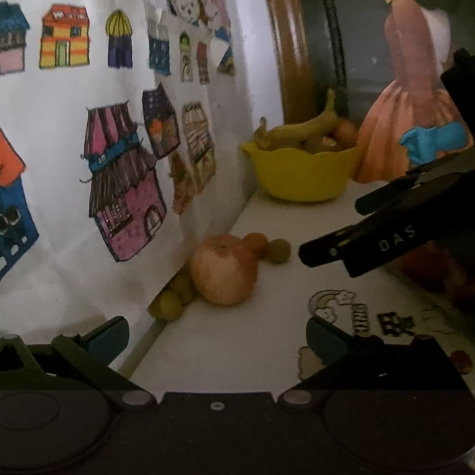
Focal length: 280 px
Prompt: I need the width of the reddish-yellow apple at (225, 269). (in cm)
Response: ~6.0 cm

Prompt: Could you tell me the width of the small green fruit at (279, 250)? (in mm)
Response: ~28 mm

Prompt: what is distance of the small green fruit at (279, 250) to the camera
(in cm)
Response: ~30.5 cm

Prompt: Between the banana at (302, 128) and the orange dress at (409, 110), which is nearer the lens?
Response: the banana

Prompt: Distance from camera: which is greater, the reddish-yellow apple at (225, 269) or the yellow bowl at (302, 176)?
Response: the yellow bowl

